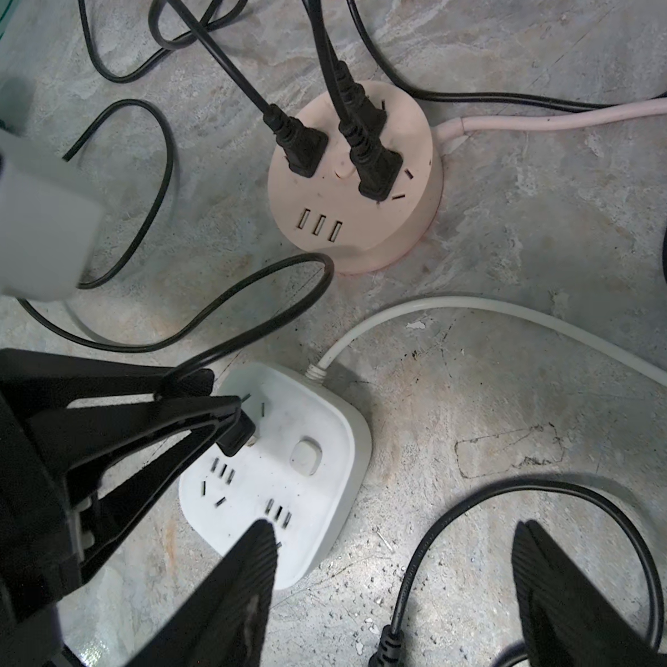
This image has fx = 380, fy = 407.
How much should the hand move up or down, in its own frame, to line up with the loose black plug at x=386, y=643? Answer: Looks like 12.4 cm down.
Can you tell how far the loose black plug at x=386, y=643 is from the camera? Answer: 18.6 cm or so.
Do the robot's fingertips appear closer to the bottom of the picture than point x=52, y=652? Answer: No.
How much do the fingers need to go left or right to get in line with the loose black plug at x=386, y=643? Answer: About 0.2 cm left, I think.
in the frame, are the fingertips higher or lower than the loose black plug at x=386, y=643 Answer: The fingertips are higher in the frame.
